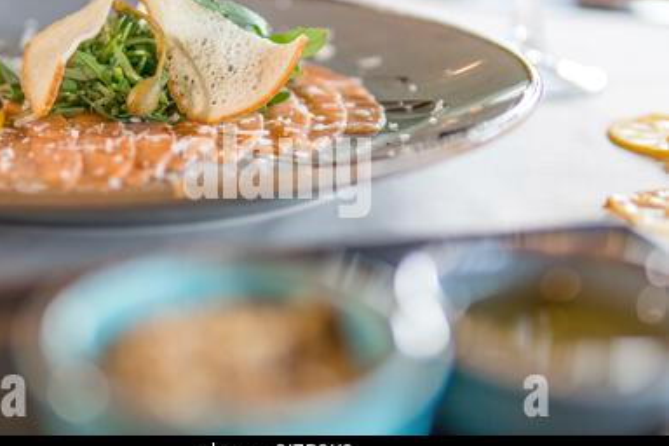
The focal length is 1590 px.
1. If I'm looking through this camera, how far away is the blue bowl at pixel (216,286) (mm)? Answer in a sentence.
The depth of the blue bowl at pixel (216,286) is 389 mm.
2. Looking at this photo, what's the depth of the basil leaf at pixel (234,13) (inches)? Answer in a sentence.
The basil leaf at pixel (234,13) sits 21.3 in from the camera.
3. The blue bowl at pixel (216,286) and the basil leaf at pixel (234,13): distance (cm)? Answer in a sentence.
The blue bowl at pixel (216,286) and the basil leaf at pixel (234,13) are 17.5 cm apart.
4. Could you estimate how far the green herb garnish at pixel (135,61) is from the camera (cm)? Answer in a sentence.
The camera is separated from the green herb garnish at pixel (135,61) by 55.4 cm.
